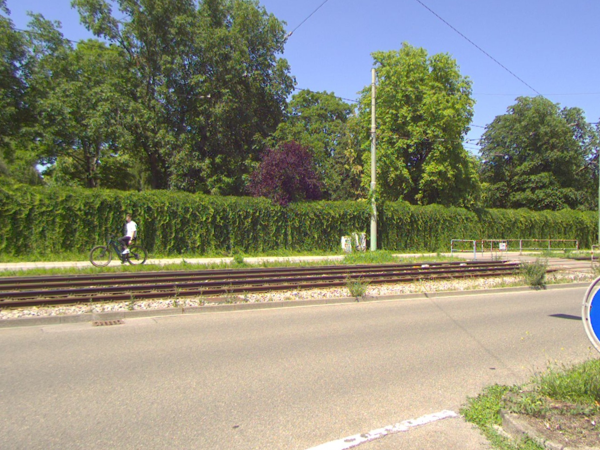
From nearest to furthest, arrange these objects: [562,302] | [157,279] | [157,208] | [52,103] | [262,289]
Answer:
[562,302] < [262,289] < [157,279] < [157,208] < [52,103]

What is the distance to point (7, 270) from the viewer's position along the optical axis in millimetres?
13473

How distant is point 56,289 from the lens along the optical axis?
10.4 m

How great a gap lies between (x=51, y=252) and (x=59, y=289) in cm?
867

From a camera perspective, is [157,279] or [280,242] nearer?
[157,279]

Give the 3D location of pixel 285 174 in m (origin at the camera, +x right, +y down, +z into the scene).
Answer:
(-0.78, -2.58, 24.24)

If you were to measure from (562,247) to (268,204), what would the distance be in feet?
69.0

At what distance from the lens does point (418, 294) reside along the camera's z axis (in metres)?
10.6

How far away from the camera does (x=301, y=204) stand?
2459 centimetres

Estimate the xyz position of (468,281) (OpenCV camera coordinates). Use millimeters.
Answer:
(4426, 1443, 12029)

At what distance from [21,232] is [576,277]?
64.0 feet

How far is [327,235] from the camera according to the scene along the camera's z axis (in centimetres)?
2561

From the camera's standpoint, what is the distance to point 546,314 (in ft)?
26.8

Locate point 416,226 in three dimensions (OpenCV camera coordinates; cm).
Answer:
(743, 10, 2919)

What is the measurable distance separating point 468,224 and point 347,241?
1067 cm

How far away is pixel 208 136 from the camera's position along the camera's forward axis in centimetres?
2996

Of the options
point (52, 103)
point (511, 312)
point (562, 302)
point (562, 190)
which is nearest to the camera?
point (511, 312)

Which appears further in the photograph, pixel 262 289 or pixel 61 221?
pixel 61 221

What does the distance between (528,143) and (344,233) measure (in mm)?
27992

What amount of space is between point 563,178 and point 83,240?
41587 mm

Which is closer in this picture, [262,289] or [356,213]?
[262,289]

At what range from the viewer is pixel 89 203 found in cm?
1902

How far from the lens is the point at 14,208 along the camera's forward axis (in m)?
17.6
